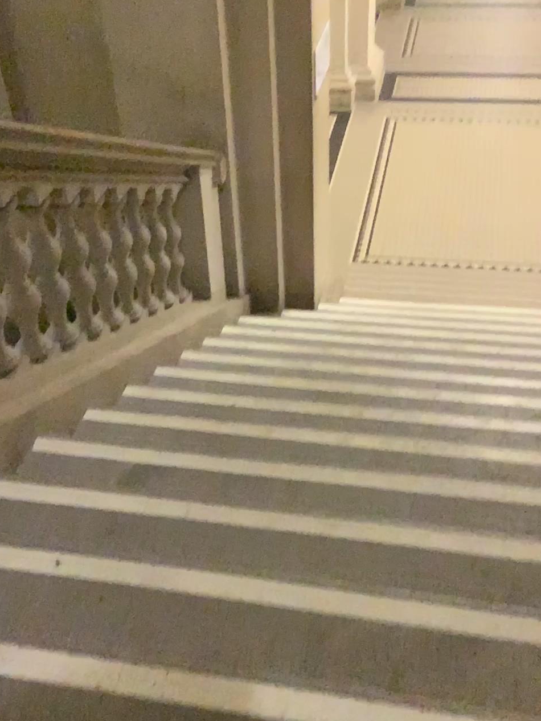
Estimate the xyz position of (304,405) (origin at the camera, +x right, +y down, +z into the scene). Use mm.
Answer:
(115, 153, 3051)

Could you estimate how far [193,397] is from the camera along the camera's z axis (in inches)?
122

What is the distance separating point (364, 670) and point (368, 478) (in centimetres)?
104

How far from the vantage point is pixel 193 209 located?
4171 millimetres

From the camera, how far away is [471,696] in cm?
137

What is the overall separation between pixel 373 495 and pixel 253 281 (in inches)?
111

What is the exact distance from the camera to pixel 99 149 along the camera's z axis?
288 centimetres

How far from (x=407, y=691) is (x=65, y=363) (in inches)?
74.0

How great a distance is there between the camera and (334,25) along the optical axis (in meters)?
4.88

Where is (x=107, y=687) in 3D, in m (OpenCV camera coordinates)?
(-0.24, 0.49, 1.32)

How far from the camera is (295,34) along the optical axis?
4435mm

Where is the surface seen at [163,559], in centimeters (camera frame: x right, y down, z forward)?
(-23, 42, 190)

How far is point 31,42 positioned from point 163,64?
70 cm

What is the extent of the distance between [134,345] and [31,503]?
4.35ft

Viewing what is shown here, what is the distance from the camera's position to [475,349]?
4.08m

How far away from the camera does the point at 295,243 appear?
503 cm

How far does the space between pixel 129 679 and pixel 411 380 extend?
2.32 metres

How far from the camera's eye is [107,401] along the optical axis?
2.94 meters
